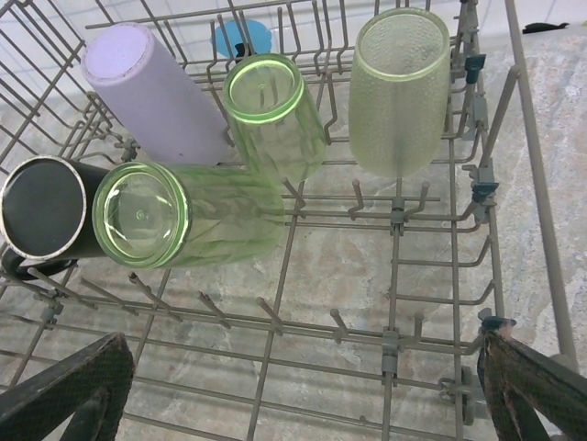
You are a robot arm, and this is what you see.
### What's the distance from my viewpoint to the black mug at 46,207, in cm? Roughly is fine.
27

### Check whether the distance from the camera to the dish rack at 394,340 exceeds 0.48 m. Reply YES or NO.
NO

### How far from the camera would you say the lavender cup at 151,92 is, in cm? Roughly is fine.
27

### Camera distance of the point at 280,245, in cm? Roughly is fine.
35

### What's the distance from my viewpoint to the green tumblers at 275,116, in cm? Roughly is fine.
26

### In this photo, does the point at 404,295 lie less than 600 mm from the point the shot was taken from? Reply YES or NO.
YES

